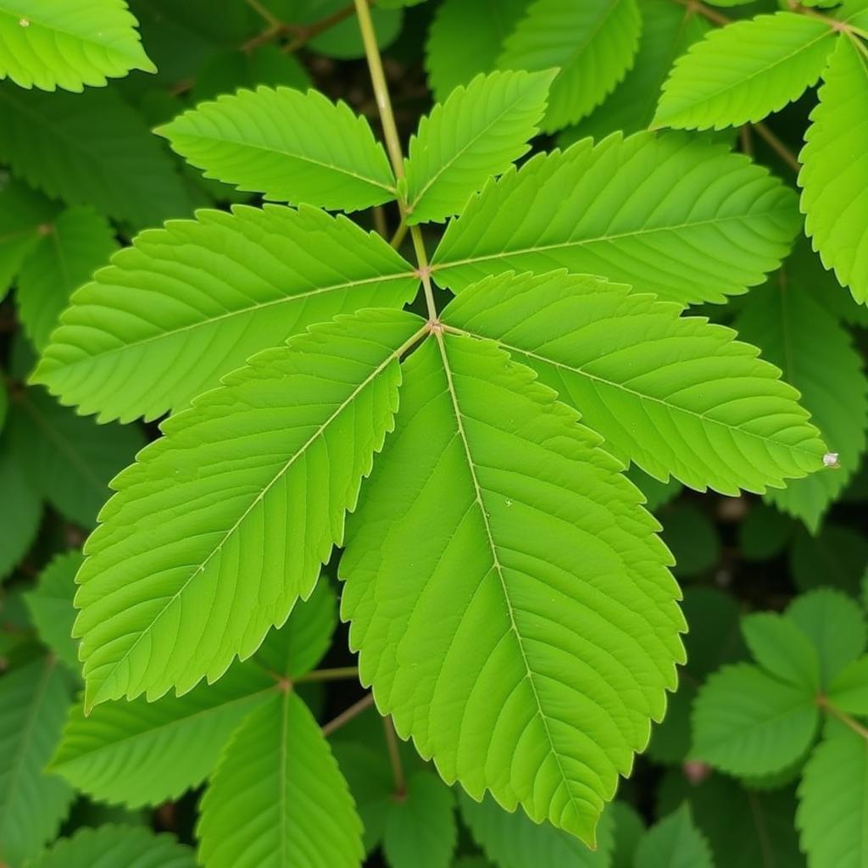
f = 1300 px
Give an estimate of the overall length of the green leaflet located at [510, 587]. 10.0 cm
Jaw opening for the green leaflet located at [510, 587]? 6.3 cm
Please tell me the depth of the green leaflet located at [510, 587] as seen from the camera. 25.1 cm
